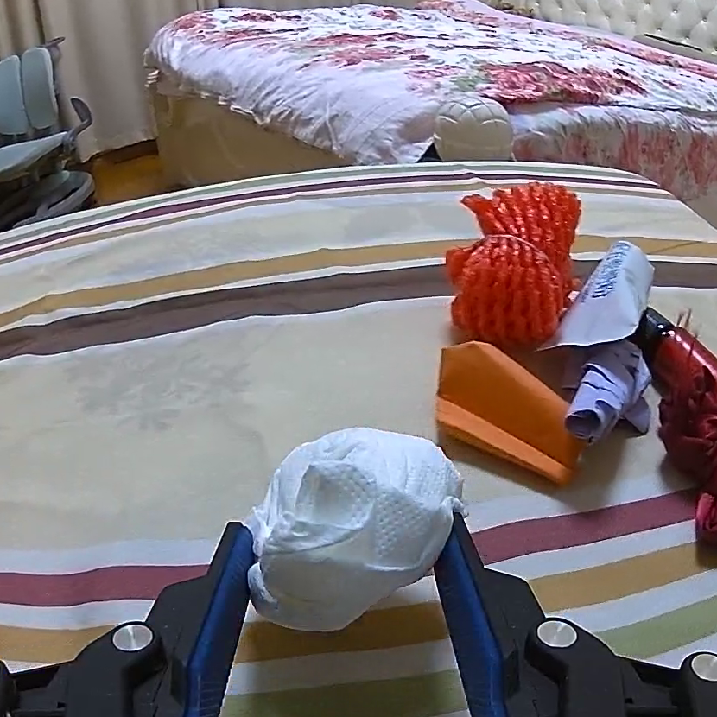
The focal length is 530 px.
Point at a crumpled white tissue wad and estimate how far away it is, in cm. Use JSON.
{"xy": [355, 514], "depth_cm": 9.6}
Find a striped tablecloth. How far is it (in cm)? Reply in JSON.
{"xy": [31, 428], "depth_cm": 19.4}
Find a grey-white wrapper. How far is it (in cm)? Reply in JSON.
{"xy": [605, 293], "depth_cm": 19.2}
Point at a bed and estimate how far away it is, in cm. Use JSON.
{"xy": [466, 76], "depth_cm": 62.4}
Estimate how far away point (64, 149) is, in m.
1.842
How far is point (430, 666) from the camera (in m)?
0.124
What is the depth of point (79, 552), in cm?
15.3
